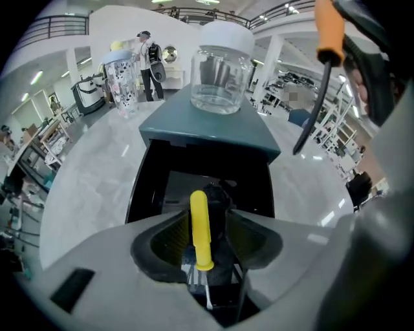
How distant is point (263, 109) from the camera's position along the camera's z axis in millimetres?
2038

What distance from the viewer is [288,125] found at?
45.6cm

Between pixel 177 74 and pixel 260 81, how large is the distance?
8.165 ft

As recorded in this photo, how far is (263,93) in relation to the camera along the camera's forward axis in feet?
7.375

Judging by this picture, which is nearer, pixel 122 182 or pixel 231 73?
pixel 231 73

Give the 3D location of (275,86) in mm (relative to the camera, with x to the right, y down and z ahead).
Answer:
(1760, -1962, 1827)

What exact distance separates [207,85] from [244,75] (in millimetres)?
46

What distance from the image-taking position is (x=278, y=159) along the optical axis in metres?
0.246

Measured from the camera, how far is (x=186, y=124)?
95 millimetres

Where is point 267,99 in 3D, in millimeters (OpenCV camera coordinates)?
(1766, -1842, 2290)

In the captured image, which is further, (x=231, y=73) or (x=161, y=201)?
(x=161, y=201)

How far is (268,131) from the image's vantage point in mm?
113

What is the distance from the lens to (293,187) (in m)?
0.193

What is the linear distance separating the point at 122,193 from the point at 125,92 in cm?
27.9

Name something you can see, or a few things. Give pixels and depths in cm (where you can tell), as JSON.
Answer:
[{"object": "yellow-handled screwdriver", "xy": [201, 226], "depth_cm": 9.1}, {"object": "orange-handled screwdriver", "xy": [330, 32]}]

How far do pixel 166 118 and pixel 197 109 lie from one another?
1.79 inches

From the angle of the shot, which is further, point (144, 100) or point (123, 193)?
point (144, 100)

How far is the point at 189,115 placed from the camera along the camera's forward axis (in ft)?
0.353
